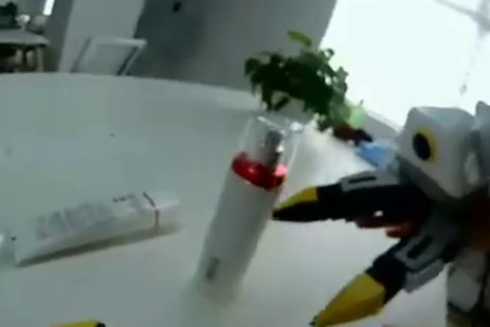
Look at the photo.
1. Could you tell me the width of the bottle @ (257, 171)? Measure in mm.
42 mm
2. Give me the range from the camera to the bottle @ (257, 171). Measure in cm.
22.2 cm
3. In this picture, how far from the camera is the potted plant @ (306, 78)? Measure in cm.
88.4 cm
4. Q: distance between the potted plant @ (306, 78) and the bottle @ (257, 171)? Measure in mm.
771 mm
